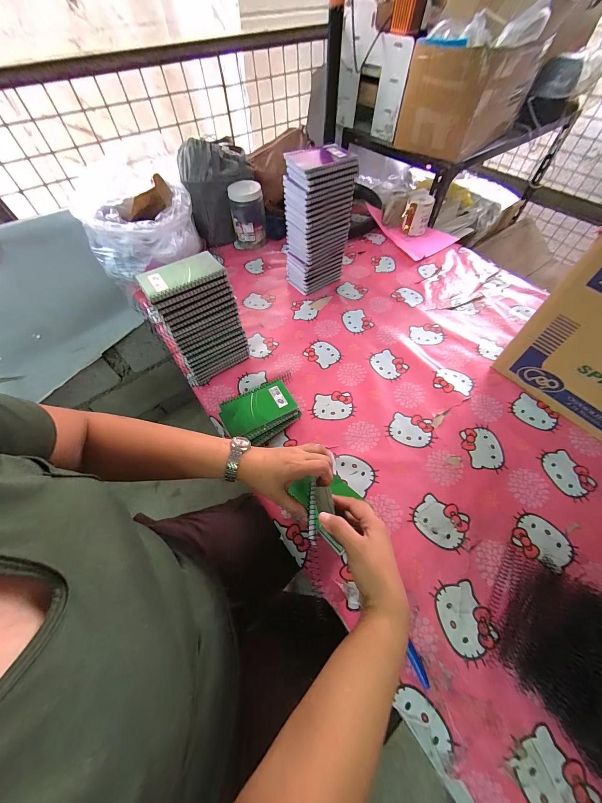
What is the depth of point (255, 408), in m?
0.534
